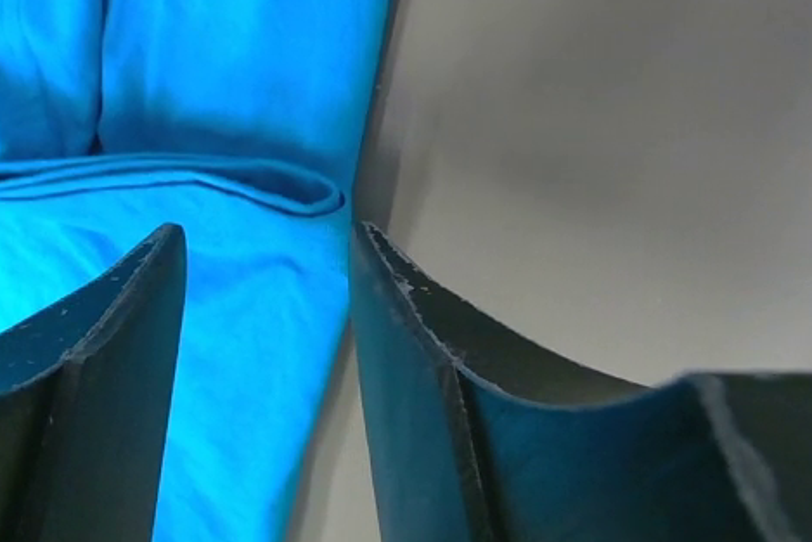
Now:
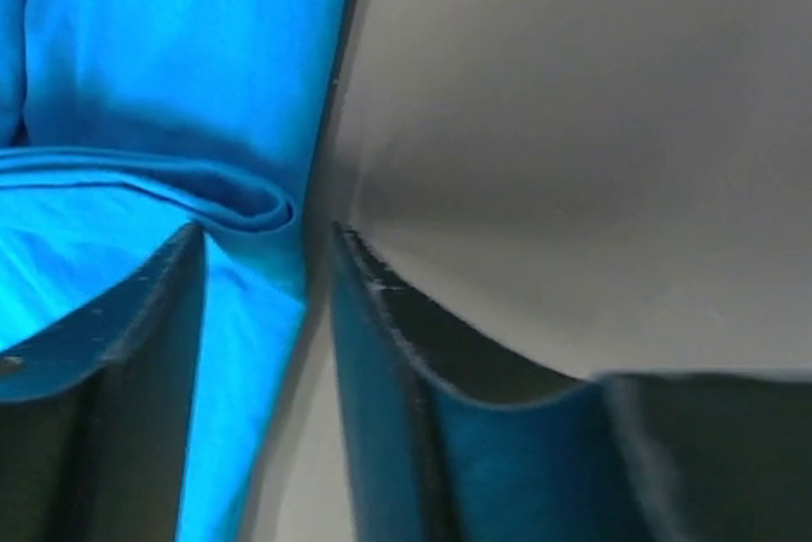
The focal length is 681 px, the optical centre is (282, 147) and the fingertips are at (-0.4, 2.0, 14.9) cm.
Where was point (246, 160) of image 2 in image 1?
[302, 157]
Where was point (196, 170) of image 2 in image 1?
[259, 167]
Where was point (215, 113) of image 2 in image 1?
[271, 119]
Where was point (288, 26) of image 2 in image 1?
[338, 42]
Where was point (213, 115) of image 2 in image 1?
[270, 120]
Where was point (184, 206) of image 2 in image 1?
[249, 199]
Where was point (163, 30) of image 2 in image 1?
[227, 49]
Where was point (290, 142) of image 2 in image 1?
[340, 140]
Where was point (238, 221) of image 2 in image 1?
[296, 209]
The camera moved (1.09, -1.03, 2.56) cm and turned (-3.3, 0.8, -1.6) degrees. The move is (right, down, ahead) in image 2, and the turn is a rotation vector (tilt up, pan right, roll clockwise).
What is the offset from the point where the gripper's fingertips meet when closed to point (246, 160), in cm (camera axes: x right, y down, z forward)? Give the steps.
Same point in image 1: (302, 157)
Lens distortion: small
With the camera's turn undone = (302, 157) rotated by (3.3, -0.8, 1.6) degrees = (293, 118)
Parallax in x = 293 - 246 = 47 px
Pixels from centre = 293 - 282 = 11 px
Depth = (focal length * move right - pixels from centre * move ahead) / parallax = (681 * 1.09 - 11 * 2.56) / 47 = (742.29 - 28.16) / 47 = 714.13 / 47 = 15.2 cm
Right of the camera = (x - centre x) * depth / focal length = (246 - 282) * 15.2 / 681 = -0.8 cm
Down from the camera = (y - centre y) * depth / focal length = (160 - 147) * 15.2 / 681 = 0.3 cm
Offset = (right, down, depth) - fingertips = (-0.8, 0.3, 15.2) - (-0.4, 2.0, 14.9) = (-0.4, -1.7, 0.3) cm
Would the fingertips close on that exact spot? no
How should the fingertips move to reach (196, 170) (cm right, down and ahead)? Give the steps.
Same point in image 1: (259, 167)
Lens distortion: small
With the camera's turn undone = (259, 167) rotated by (3.3, -0.8, 1.6) degrees = (249, 127)
Parallax in x = 249 - 196 = 53 px
Pixels from centre = 249 - 282 = -33 px
Depth = (focal length * move right - pixels from centre * move ahead) / parallax = (681 * 1.09 - (-33) * 2.56) / 53 = (742.29 - (-84.48)) / 53 = 826.77 / 53 = 15.6 cm
Right of the camera = (x - centre x) * depth / focal length = (196 - 282) * 15.6 / 681 = -2.0 cm
Down from the camera = (y - centre y) * depth / focal length = (170 - 147) * 15.6 / 681 = 0.5 cm
Offset = (right, down, depth) - fingertips = (-2.0, 0.5, 15.6) - (-0.4, 2.0, 14.9) = (-1.6, -1.5, 0.7) cm
Would the fingertips close on that exact spot? no
